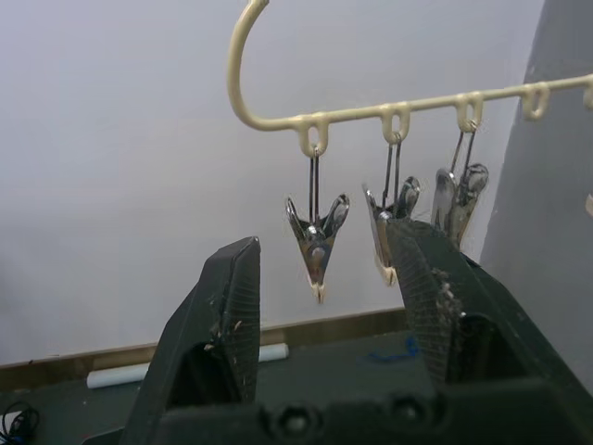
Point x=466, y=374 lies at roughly 2.7 in from the camera.
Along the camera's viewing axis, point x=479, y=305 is 2.6 in out.
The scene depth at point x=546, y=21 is 28.5 in.
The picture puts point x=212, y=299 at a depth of 2.9 in.
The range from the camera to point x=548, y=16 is 28.3 in.
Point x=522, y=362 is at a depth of 2.4 in.
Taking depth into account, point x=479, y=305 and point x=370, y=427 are 1.2 in apart.
